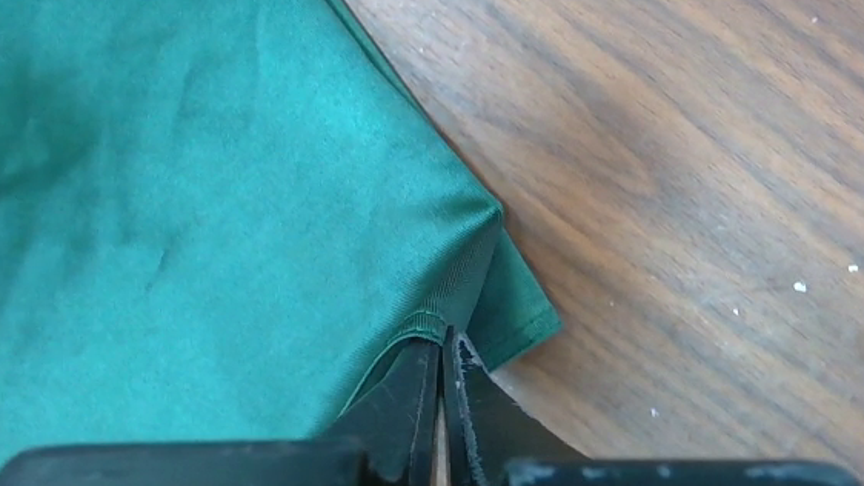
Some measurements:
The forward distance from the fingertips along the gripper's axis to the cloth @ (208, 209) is six centimetres.
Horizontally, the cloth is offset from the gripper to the left.
